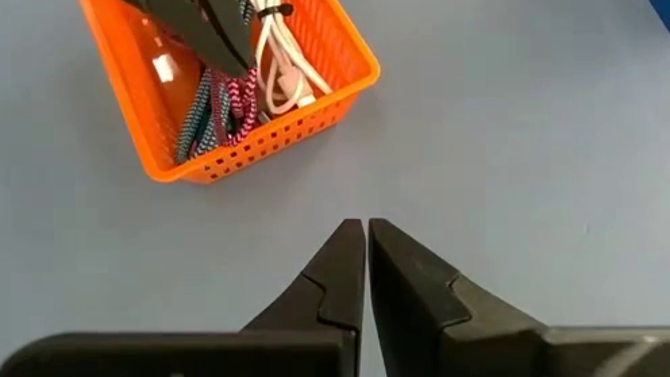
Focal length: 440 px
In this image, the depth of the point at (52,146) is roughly 24 cm.
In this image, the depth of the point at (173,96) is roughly 25 cm.
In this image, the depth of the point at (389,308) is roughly 9 cm.
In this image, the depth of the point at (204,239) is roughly 22 cm.
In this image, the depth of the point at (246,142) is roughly 20 cm.
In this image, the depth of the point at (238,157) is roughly 22 cm.
